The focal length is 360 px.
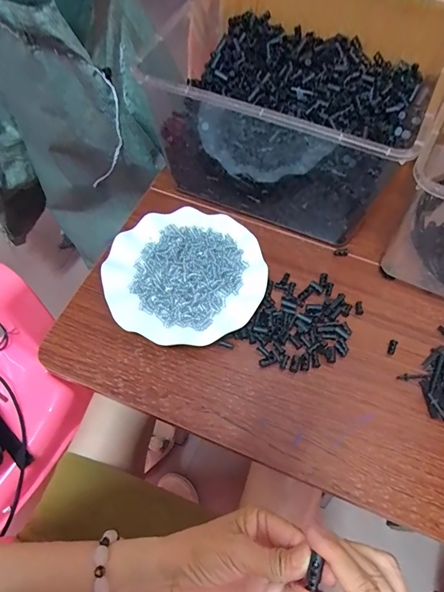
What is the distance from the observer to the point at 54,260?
1114 mm

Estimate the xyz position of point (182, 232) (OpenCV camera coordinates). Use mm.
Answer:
(-48, -68, 458)

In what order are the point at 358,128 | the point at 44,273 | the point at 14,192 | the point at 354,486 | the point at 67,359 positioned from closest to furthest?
the point at 354,486 < the point at 67,359 < the point at 358,128 < the point at 14,192 < the point at 44,273

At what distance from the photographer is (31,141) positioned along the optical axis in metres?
0.675

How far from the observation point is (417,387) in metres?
0.377

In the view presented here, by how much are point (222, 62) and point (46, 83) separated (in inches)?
8.66

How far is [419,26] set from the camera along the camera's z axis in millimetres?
535

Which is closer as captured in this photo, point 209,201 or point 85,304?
point 85,304

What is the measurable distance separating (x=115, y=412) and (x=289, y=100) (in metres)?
0.455

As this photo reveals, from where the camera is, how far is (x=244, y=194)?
0.484 meters

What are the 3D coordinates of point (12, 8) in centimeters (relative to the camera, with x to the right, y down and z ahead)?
(-21.6, -28.2, 43.9)

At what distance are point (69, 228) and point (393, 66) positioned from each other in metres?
0.647

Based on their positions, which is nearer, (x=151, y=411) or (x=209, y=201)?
(x=151, y=411)

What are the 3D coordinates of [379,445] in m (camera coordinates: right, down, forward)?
(0.161, 0.154, 0.342)

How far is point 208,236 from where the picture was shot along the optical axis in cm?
46.0

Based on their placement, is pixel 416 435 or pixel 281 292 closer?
pixel 416 435

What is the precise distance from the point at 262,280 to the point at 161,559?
29.9cm

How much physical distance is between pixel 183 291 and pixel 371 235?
0.247m

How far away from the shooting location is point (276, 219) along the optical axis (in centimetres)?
48.7

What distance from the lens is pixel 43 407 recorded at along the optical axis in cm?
56.5

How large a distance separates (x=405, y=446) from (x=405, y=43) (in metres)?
0.508

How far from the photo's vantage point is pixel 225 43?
52.8 cm

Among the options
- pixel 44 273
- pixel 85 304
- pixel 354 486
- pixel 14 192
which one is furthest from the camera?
pixel 44 273
